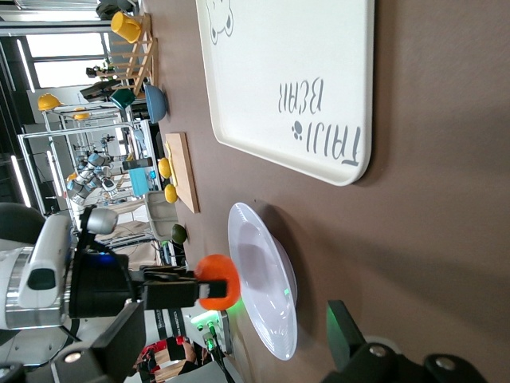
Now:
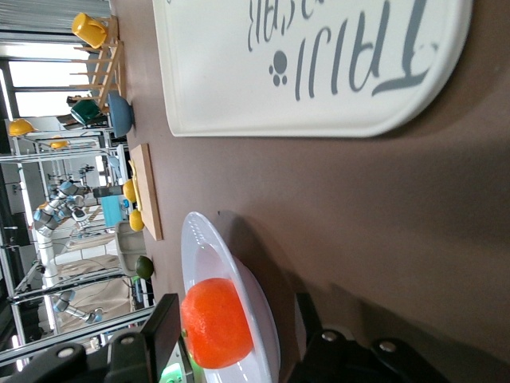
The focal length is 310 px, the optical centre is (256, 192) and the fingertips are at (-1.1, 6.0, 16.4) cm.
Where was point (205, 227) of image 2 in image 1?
[250, 214]
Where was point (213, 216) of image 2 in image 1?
[250, 202]
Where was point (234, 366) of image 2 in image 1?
[265, 297]
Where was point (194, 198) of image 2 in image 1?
[233, 186]
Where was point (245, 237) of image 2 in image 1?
[274, 219]
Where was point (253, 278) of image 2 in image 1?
[281, 246]
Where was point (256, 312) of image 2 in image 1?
[283, 264]
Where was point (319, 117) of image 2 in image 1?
[318, 165]
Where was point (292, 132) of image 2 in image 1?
[304, 171]
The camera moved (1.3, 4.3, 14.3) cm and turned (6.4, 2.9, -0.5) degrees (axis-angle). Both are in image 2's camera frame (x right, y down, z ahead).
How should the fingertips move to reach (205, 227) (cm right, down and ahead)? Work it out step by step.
Same point in image 1: (250, 214)
Lens distortion: small
With the camera's turn undone = (250, 214) rotated by (-6.4, -2.9, 0.5) degrees = (234, 249)
Parallax in x = 234 − 205 = 29 px
Pixels from centre = 234 − 256 = -22 px
Depth = (focal length × move right − pixels from centre × move ahead) ÷ parallax = (310 × 1.3 − (-22) × 14.3) ÷ 29 = (403 − (-314.6)) ÷ 29 = 717.6 ÷ 29 = 24.7 cm
Right of the camera = (x − centre x) × depth ÷ focal length = (205 − 256) × 24.7 ÷ 310 = -4.1 cm
Down from the camera = (y − centre y) × depth ÷ focal length = (227 − 192) × 24.7 ÷ 310 = 2.8 cm
Offset = (right, down, depth) − fingertips = (-4.1, 2.8, 24.7) − (-1.1, 6.0, 16.4) = (-3.0, -3.2, 8.3) cm
Between the fingers? no
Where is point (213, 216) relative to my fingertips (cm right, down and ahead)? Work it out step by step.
Same point in image 1: (250, 202)
Lens distortion: small
With the camera's turn undone = (250, 202) rotated by (-6.4, -2.9, 0.5) degrees = (234, 237)
Parallax in x = 234 − 213 = 21 px
Pixels from centre = 234 − 256 = -22 px
Depth = (focal length × move right − pixels from centre × move ahead) ÷ parallax = (310 × 1.3 − (-22) × 14.3) ÷ 21 = (403 − (-314.6)) ÷ 21 = 717.6 ÷ 21 = 34.2 cm
Right of the camera = (x − centre x) × depth ÷ focal length = (213 − 256) × 34.2 ÷ 310 = -4.7 cm
Down from the camera = (y − centre y) × depth ÷ focal length = (216 − 192) × 34.2 ÷ 310 = 2.6 cm
Offset = (right, down, depth) − fingertips = (-4.7, 2.6, 34.2) − (-1.1, 6.0, 16.4) = (-3.6, -3.4, 17.8) cm
Between the fingers? no
